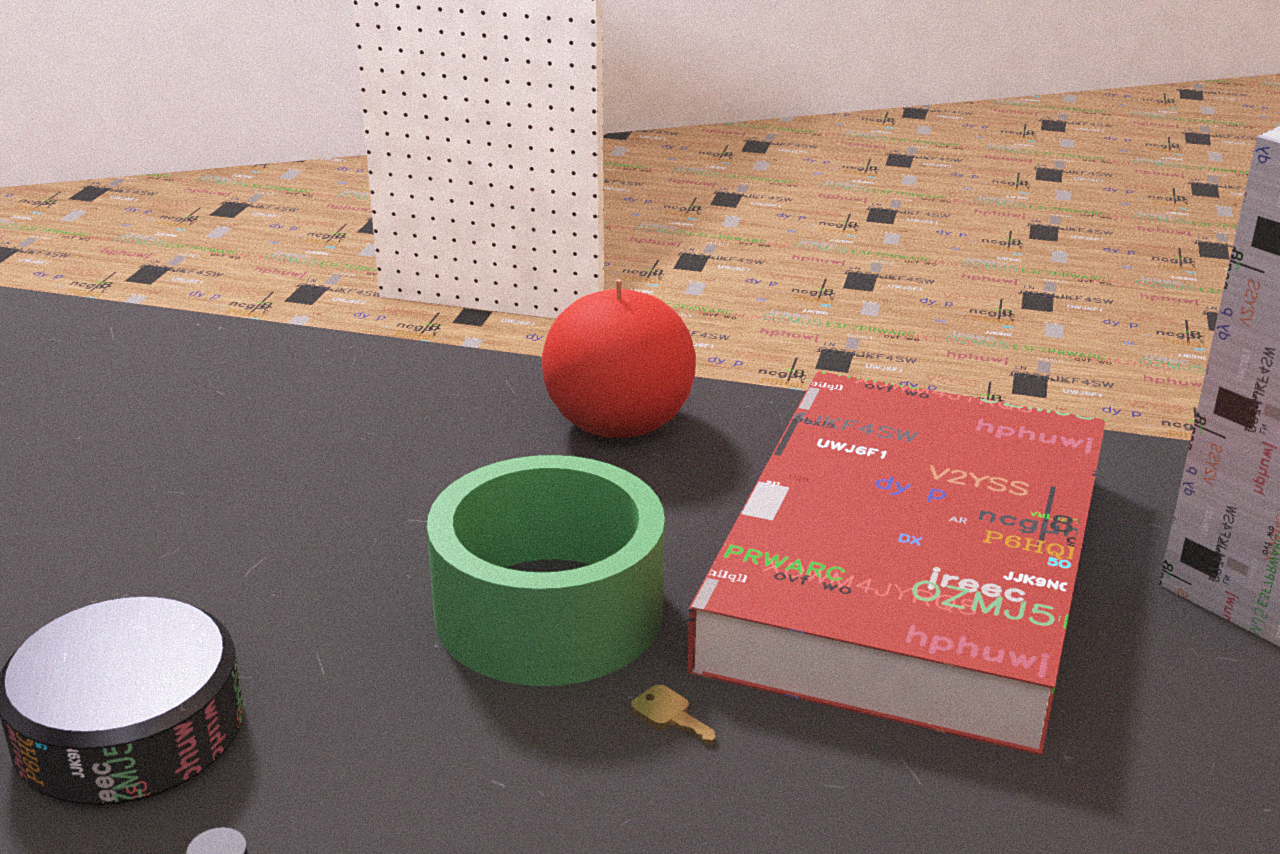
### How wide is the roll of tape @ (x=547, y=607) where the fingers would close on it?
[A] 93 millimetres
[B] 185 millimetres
A

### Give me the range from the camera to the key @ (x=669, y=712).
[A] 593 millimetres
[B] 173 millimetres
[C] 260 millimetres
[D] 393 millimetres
A

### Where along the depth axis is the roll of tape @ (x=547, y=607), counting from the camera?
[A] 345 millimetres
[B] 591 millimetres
B

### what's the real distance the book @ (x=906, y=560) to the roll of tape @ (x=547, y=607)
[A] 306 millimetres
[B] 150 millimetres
B

